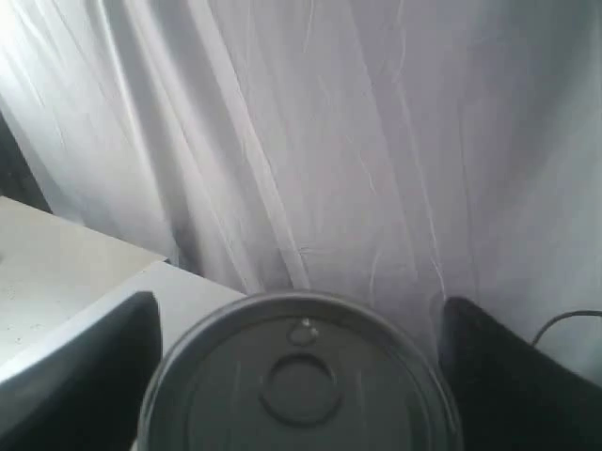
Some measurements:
depth from camera for the spot at [560, 246] Maybe 21.6 inches.
Is the camera closer to the spot at [200, 161] than to the spot at [128, 217]? yep
distance camera the spot at [139, 82] 41.1 inches from the camera.
How much distance separates the camera from the spot at [470, 238]? 24.9 inches, roughly.
Checking: how far is the spot at [351, 191] from my camera right now? It's 29.3 inches away.
Find the distance between the spot at [76, 18] and the camera. About 43.2 inches from the camera.
How far from the spot at [200, 161] is the spot at [139, 82]? Straight line: 8.8 inches.
